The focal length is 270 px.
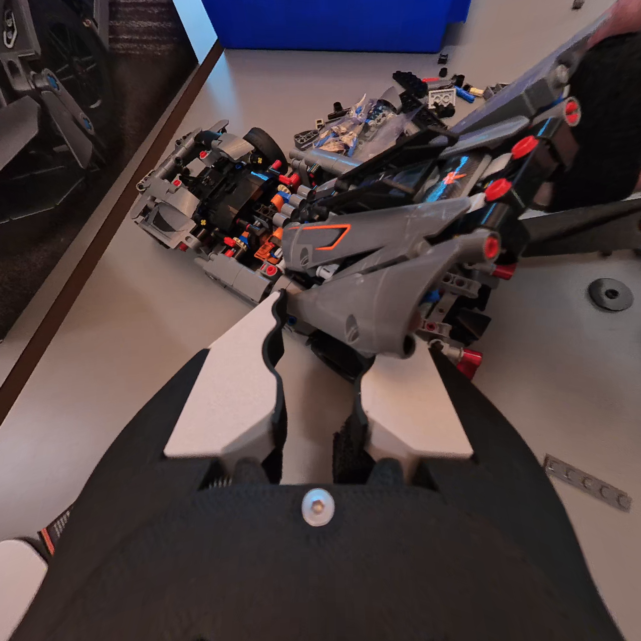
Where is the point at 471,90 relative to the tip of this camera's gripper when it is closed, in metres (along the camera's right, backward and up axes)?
(0.144, -0.106, 0.204)

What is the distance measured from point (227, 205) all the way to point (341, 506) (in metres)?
0.186

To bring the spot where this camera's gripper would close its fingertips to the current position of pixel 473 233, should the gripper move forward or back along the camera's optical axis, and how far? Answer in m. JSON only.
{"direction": "back", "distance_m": 0.071}

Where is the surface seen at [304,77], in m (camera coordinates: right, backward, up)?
(-0.017, -0.302, 0.272)

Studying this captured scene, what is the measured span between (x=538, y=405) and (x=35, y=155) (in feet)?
1.346

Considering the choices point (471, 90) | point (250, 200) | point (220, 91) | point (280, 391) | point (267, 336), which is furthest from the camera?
point (220, 91)

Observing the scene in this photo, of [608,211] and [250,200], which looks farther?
[250,200]

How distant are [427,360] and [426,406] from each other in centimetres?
1.9

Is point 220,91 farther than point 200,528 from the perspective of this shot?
Yes

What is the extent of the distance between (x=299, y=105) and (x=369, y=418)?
337mm

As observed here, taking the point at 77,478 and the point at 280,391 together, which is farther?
the point at 77,478

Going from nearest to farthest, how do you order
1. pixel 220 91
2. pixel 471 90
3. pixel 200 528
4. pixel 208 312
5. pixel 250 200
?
pixel 200 528 < pixel 250 200 < pixel 208 312 < pixel 471 90 < pixel 220 91

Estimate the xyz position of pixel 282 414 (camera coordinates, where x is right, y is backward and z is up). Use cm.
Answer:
(-1.1, -7.4, -2.6)

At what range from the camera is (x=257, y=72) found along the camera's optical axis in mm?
316

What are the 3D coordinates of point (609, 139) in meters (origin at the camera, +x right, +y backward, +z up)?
(0.089, -0.083, 0.056)

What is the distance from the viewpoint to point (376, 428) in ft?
0.223

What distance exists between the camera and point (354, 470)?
15.6 cm

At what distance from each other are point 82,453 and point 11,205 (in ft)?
0.659

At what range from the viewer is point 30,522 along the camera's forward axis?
17.6cm

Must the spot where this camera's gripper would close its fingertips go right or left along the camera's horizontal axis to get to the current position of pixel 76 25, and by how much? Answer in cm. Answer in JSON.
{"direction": "left", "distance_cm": 19.9}

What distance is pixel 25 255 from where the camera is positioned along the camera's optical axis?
0.748 feet

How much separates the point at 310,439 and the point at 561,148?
0.583ft

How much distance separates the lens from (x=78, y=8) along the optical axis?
0.715 ft

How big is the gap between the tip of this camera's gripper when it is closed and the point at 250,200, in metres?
0.086

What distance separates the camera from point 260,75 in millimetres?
313

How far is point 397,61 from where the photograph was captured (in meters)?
0.293

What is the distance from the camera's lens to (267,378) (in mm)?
81
